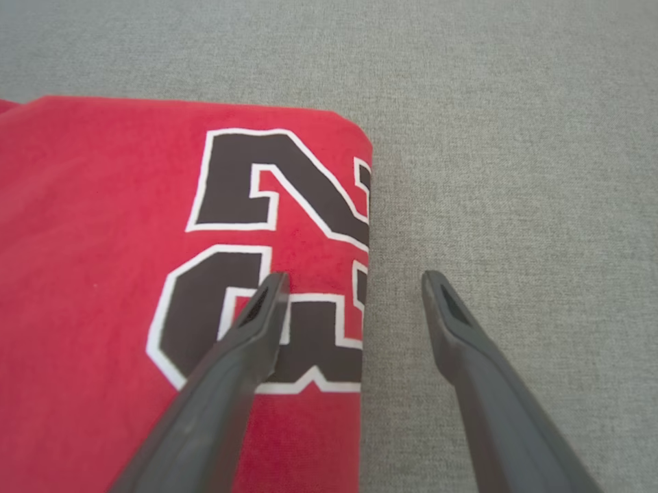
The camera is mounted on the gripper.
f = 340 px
From the camera's viewpoint, the closer of the spot at pixel x=206, y=272 and the spot at pixel x=403, y=159 is the spot at pixel x=206, y=272.
The scene depth at the spot at pixel x=202, y=342 is 3.7 inches.
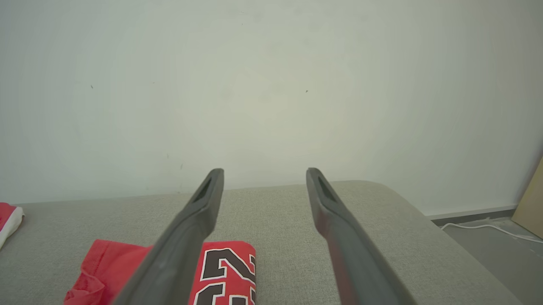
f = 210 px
From the camera's viewpoint, the closer of the spot at pixel x=55, y=108 and the spot at pixel x=131, y=253 is the spot at pixel x=131, y=253.
The scene depth at the spot at pixel x=48, y=269 is 10.4 inches.
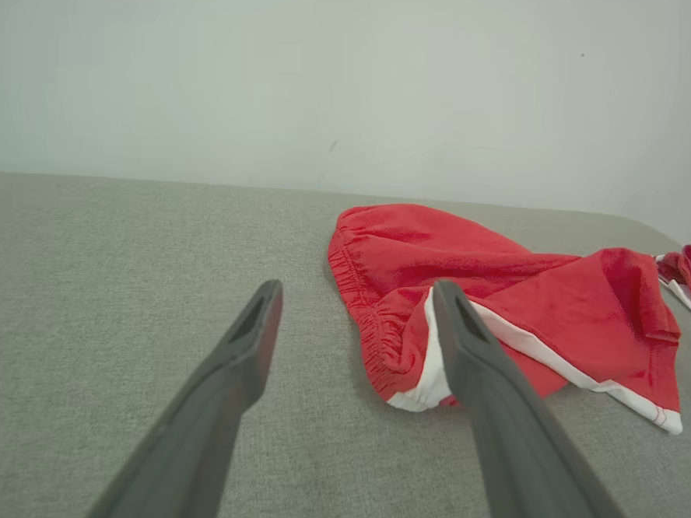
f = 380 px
From the camera's viewpoint, the closer of the spot at pixel x=426, y=496 and the spot at pixel x=261, y=334 is the spot at pixel x=261, y=334.
The scene depth at the spot at pixel x=215, y=386 is 2.9 inches.
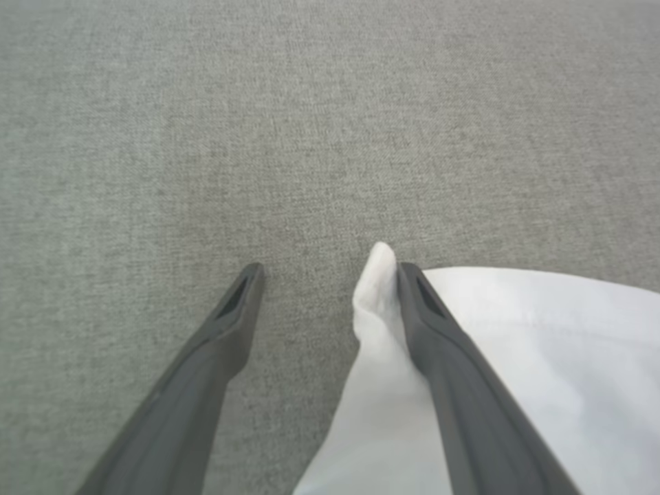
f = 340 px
From the camera's viewpoint, the closer of the spot at pixel x=238, y=431 and the spot at pixel x=185, y=32 is the spot at pixel x=238, y=431.
The scene depth at the spot at pixel x=639, y=171 is 4.7 inches.
